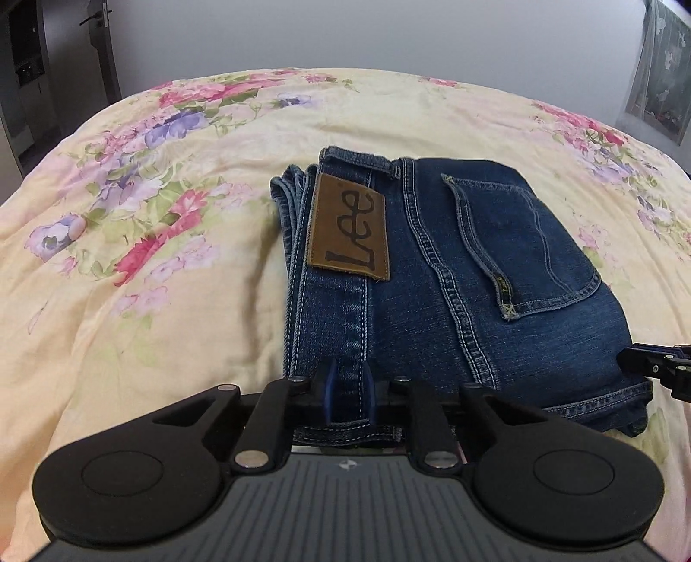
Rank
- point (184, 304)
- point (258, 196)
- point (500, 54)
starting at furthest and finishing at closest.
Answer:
point (500, 54), point (258, 196), point (184, 304)

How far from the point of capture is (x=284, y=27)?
4.211 ft

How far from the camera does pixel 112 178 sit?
296mm

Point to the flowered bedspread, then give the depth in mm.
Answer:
(151, 241), 248 mm

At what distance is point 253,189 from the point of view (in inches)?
10.91

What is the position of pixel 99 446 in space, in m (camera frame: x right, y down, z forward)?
(-0.057, 0.036, 0.051)

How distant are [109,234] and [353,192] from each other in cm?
24.1

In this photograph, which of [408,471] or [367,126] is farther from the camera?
[367,126]

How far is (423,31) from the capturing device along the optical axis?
123.9cm

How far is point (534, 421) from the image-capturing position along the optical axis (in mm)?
71

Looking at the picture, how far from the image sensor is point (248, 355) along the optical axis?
0.585 feet

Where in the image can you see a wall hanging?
[660, 78]

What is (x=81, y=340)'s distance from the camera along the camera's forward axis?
17.3 centimetres

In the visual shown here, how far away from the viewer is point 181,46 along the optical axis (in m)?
1.33

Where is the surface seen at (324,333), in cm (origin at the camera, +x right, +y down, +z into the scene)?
(-1.2, 2.3, 16.2)

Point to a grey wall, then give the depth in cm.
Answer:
(367, 34), 128.8 cm

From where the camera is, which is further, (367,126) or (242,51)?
(242,51)

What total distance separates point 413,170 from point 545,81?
1.91 m

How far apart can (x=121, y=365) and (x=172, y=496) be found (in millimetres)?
152

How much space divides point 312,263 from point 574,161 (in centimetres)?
50.7
